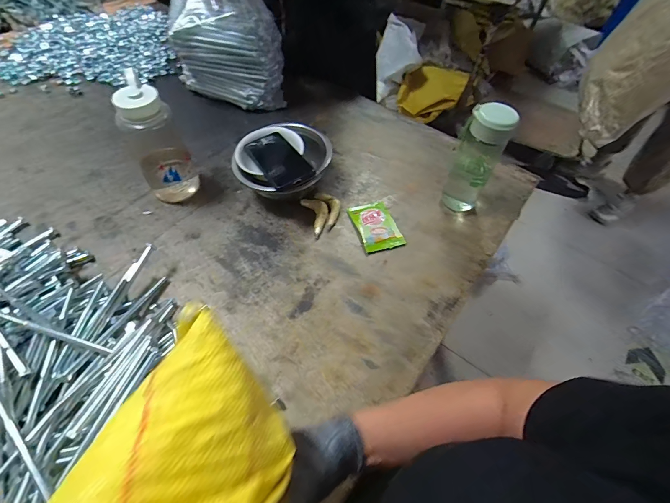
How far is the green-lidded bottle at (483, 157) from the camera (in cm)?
61.1
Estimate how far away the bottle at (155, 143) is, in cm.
59.9
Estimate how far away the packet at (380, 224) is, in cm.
63.5
